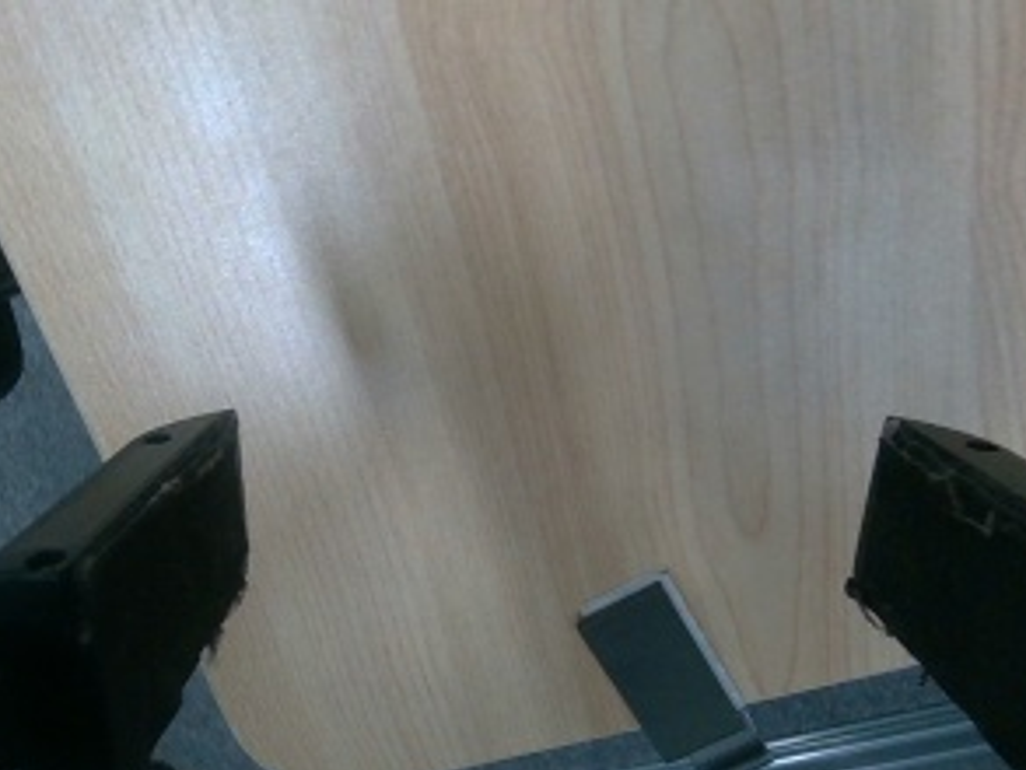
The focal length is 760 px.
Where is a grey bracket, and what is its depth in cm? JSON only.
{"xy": [670, 670], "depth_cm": 16.2}
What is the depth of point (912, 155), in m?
0.129
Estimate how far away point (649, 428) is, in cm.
14.5
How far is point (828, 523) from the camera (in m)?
0.153
